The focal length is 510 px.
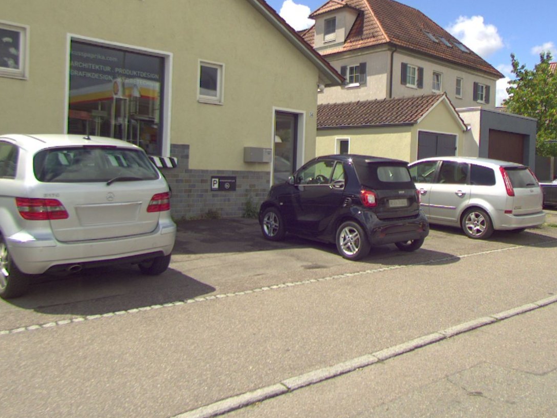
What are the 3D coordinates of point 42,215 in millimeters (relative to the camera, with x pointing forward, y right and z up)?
(4956, -2212, -54)

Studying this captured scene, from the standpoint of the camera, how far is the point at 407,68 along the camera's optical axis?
26798 millimetres

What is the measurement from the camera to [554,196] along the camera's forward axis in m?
16.5

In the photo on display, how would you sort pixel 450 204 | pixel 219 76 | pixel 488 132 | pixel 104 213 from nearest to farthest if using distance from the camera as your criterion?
pixel 104 213 < pixel 450 204 < pixel 219 76 < pixel 488 132

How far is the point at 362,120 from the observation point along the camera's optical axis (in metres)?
17.5

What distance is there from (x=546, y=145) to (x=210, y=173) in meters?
20.1

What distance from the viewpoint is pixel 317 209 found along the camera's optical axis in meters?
8.26

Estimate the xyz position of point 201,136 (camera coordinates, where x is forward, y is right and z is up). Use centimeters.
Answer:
(1122, -167, 152)

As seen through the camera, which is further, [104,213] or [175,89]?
[175,89]

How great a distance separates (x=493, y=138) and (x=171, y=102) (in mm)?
12728

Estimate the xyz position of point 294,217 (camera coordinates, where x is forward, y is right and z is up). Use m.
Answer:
(8.53, 0.28, -0.14)

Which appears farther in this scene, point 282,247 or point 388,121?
point 388,121

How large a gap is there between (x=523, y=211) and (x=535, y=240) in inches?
26.3

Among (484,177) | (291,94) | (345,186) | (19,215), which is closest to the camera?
(19,215)

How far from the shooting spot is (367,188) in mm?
7583

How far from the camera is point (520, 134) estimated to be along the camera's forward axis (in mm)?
19563

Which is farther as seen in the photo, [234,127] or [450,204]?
[234,127]

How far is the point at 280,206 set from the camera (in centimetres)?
889

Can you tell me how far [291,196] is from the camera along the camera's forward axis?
8.58m

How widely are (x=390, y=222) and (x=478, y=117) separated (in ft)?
38.1

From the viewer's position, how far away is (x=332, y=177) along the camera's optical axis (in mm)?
9557

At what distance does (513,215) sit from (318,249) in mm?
4178

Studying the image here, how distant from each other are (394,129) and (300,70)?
491 cm
